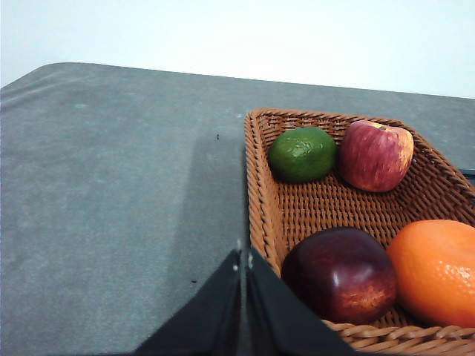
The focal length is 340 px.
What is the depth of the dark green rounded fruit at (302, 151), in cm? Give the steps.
Real size ≈ 5.8 cm
Opposite edges: (295, 128), (311, 181)
Size in pixels = √((311 − 295)² + (181 − 128)²) = 55 px
Depth = focal length × real size / size in pixels = 340 × 5.8 / 55 = 35.9 cm
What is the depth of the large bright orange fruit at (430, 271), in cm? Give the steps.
Real size ≈ 6.7 cm
Opposite edges: (430, 220), (430, 321)
Size in pixels = 321 − 220 = 101 px
Depth = focal length × real size / size in pixels = 340 × 6.7 / 101 = 22.6 cm
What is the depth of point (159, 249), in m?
0.283
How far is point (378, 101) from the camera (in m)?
0.676
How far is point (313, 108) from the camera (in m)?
0.606
